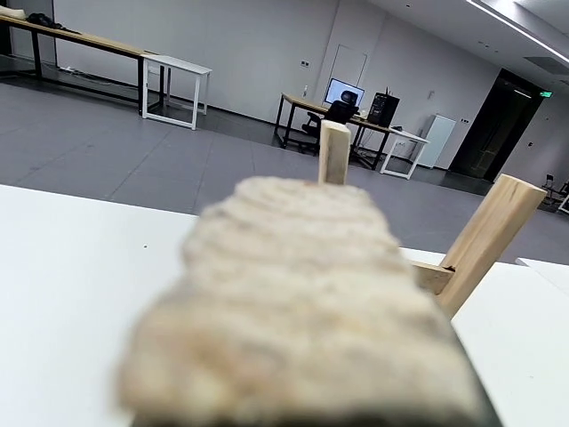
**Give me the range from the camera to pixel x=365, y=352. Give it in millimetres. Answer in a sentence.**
Pixel x=365, y=352 is at a depth of 64 millimetres.

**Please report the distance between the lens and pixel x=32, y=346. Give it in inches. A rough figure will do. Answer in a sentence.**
The distance between the lens and pixel x=32, y=346 is 9 inches.

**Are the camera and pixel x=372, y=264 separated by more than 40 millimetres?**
yep

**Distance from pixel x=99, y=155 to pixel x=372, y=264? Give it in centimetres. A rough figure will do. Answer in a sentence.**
The distance from pixel x=372, y=264 to pixel x=99, y=155 is 249 centimetres.

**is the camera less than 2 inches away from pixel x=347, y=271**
nope

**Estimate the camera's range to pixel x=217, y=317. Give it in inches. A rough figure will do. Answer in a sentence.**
The camera sees pixel x=217, y=317 at a depth of 3 inches.

